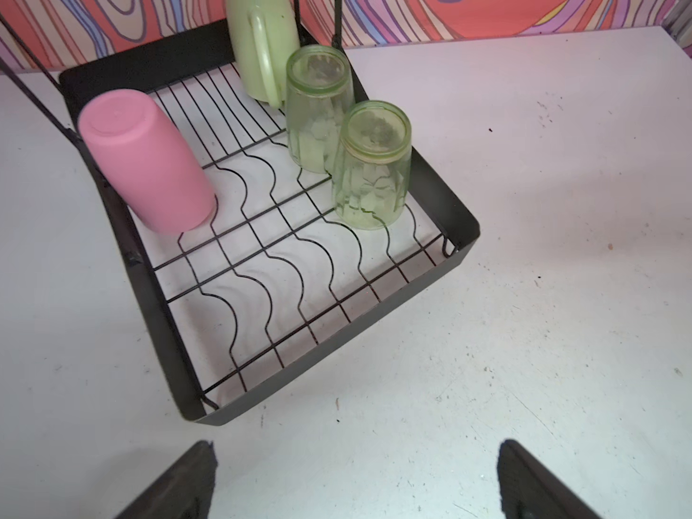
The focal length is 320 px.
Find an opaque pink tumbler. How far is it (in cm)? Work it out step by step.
Location: (139, 149)
Edge pixels: (113, 186), (181, 136)
Span in the image = √((181 - 113)² + (186 - 136)²) = 84 px
Actual span ≈ 7.0 cm
Distance from the camera = focal length · actual span / span in the image = 320 · 7.0 / 84 = 26.7 cm
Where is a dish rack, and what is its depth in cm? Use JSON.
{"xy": [256, 291], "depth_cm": 31.3}
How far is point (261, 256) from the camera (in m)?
0.327
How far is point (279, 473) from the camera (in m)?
0.271
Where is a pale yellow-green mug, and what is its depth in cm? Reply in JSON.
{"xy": [259, 20], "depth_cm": 33.2}
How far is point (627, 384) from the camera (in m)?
0.311
